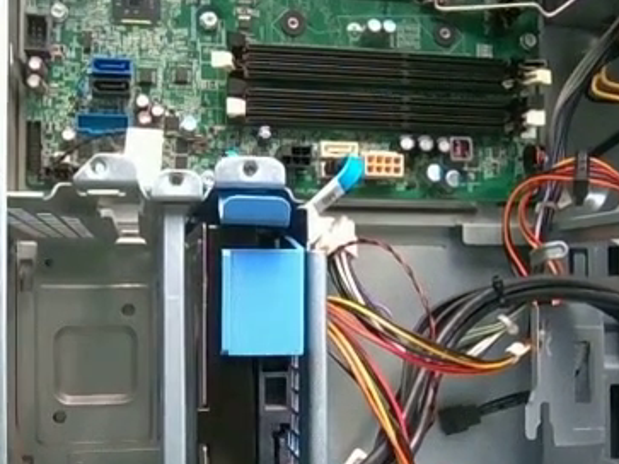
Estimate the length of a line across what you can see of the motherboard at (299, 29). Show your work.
True span ≈ 23.9 cm
Opposite edges: (24, 29), (538, 29)
Span in pixels = 538 − 24 = 514 px
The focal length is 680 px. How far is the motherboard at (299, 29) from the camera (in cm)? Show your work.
Distance = focal length × true span / span in pixels = 680 × 23.9 / 514 = 31.6 cm
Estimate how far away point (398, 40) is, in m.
0.32
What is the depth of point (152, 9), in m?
0.30
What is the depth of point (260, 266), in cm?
16.3
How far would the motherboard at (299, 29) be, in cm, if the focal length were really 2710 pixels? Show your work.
Distance = focal length × true span / span in pixels = 2710 × 23.9 / 514 = 126.0 cm
